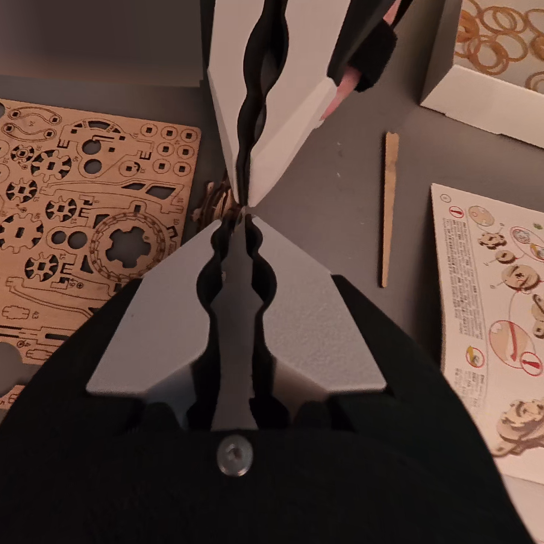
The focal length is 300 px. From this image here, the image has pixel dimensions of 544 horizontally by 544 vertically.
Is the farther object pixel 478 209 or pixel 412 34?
pixel 412 34

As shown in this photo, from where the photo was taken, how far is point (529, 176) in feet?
0.70

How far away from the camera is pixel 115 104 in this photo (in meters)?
0.17

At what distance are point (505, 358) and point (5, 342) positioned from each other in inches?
9.40

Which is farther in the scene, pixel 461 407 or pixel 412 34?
pixel 412 34

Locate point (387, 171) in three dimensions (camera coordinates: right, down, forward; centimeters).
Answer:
(7.0, -6.5, 19.4)

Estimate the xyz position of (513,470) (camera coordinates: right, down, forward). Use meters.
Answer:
(0.109, 0.090, 0.163)

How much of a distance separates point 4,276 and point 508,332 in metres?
0.25

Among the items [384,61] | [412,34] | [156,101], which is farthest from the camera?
[412,34]

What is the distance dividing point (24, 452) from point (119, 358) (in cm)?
2.2

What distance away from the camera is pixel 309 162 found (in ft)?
0.62

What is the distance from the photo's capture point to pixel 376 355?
7.6cm

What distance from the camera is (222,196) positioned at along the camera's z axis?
0.504ft

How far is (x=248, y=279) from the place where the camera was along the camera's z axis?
6.52 inches

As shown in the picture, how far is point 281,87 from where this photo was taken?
11.8cm

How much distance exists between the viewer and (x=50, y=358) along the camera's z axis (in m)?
0.07

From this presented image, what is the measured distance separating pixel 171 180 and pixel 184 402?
133mm
